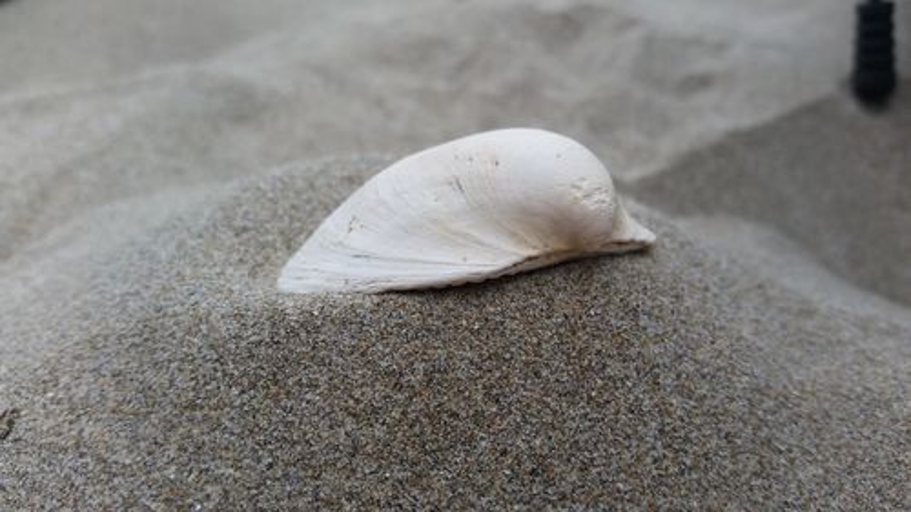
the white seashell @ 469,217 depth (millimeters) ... 167
